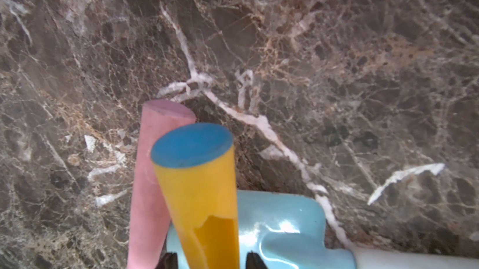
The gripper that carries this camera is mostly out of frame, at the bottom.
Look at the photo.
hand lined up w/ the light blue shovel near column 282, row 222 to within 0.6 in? nope
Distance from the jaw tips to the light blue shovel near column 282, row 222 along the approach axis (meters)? 0.014 m
